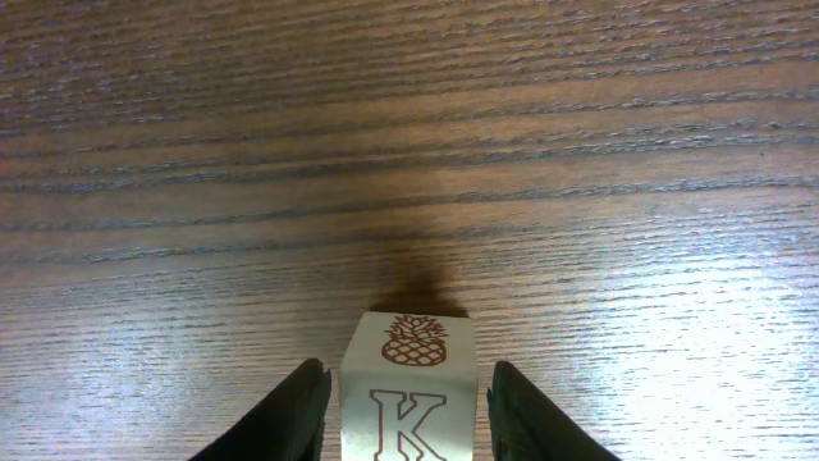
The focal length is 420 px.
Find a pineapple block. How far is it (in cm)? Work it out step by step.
Position in the image: (407, 364)
Opposite edges: (341, 386), (476, 386)
Span in the image = 476 − 341 = 135 px
Real span ≈ 2.9 cm
Distance from the camera = focal length × real span ÷ span in the image = 420 × 2.9 ÷ 135 = 9.0 cm
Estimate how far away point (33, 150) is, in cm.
11.7
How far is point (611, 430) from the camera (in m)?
0.120
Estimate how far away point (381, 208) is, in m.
0.111
